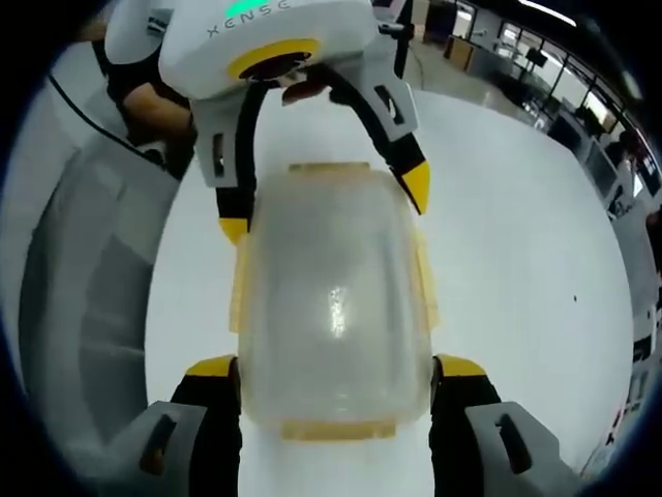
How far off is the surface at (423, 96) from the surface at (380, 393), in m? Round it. The distance is about 0.52m.
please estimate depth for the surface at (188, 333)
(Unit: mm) I'd say 169mm.
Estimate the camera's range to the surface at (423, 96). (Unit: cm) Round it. Estimated at 36cm.
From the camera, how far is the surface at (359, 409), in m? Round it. Roughly 0.11m from the viewpoint.
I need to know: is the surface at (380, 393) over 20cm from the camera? no
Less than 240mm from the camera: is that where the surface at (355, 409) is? yes
